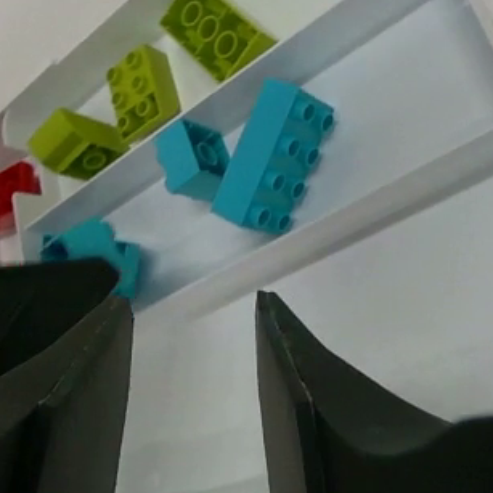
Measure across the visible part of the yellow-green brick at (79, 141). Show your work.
Real span ≈ 3.8 cm
Opposite edges: (51, 169), (99, 122)
Span in pixels = sqrt((99 - 51)^2 + (169 - 122)^2) = 67 px
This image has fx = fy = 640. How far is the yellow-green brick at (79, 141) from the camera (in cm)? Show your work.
Distance from the camera = focal length * real span / span in pixels = 640 * 3.8 / 67 = 36.3 cm
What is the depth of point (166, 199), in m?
0.344
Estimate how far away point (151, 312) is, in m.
0.305
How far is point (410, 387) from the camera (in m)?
0.247
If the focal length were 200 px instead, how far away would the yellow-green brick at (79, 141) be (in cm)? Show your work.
Distance from the camera = focal length * real span / span in pixels = 200 * 3.8 / 67 = 11.3 cm
